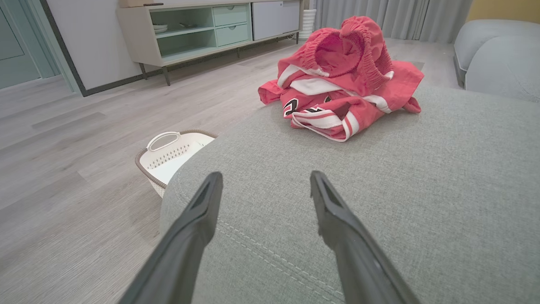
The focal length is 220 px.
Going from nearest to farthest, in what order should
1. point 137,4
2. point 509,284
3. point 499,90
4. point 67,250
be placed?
point 509,284
point 67,250
point 499,90
point 137,4

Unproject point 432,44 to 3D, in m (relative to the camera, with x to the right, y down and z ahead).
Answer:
(2.015, -1.334, 2.762)

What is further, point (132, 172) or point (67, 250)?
point (132, 172)

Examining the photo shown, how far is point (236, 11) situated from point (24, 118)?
1.696m

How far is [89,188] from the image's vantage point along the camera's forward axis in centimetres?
75.6

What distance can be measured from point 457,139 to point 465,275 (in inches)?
6.47

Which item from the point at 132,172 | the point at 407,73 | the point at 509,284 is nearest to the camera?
the point at 509,284

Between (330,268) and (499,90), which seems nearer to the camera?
(330,268)

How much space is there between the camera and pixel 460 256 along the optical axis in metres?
0.154

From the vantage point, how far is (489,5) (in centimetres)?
198.2

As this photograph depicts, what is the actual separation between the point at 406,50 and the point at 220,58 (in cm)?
203.7

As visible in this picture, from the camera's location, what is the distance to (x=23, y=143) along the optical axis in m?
1.023

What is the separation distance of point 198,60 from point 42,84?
1.395 meters

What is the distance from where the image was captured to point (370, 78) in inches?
10.09

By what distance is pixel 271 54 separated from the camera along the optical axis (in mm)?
2434

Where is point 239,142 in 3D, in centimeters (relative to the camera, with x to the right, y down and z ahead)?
(-4.0, -1.3, 29.8)

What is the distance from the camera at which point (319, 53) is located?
0.297 m

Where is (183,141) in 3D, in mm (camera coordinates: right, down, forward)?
(-299, -35, 766)

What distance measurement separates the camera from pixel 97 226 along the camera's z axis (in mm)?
620

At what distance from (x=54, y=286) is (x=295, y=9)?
302.2cm

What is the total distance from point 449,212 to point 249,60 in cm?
230.9

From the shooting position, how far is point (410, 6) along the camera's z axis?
2.900 meters

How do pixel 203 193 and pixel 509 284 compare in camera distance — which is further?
pixel 509 284
